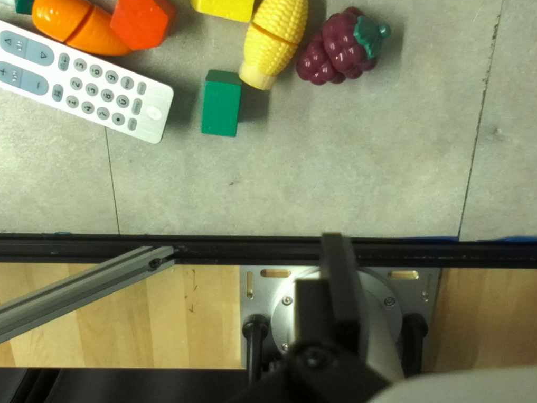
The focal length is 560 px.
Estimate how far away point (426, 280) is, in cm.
52.8
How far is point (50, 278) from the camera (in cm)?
53.4
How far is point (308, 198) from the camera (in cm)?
49.3
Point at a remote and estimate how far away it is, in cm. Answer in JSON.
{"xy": [38, 68], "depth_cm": 41.8}
